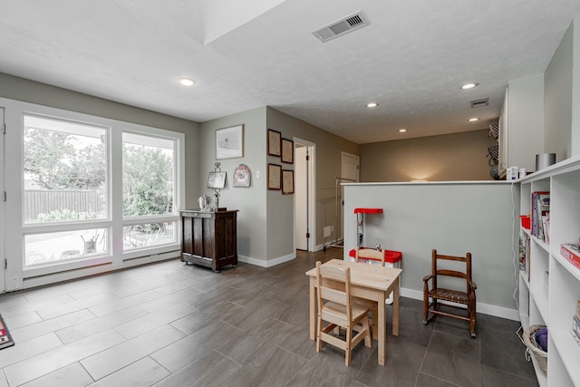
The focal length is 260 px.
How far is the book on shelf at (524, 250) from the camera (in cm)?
236.0
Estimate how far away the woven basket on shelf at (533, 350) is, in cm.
166.7
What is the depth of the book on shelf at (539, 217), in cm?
175.2
